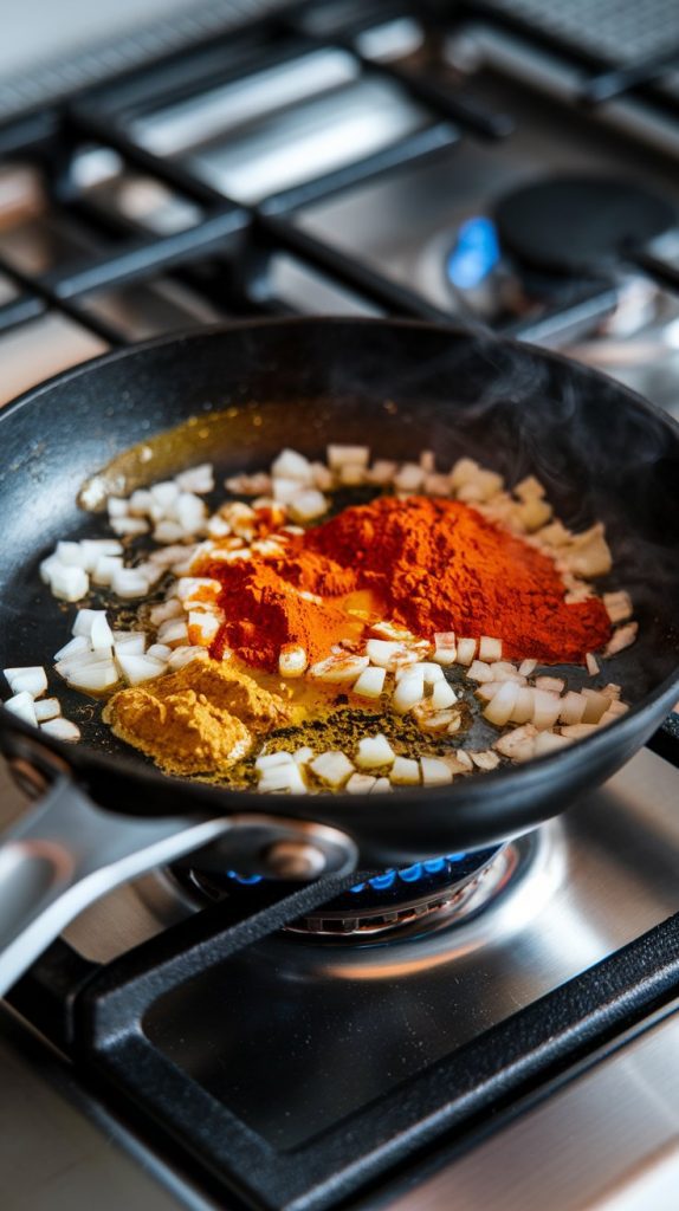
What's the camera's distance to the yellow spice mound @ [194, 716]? Approximately 64.8 centimeters.
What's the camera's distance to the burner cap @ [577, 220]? Approximately 92.3 centimeters.
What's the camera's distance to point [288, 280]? Approximately 95.2 centimeters.
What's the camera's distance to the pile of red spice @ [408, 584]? Approximately 70.9 centimeters.
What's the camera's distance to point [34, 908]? Approximately 56.3 centimeters.
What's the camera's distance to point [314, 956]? Approximately 66.1 centimeters.
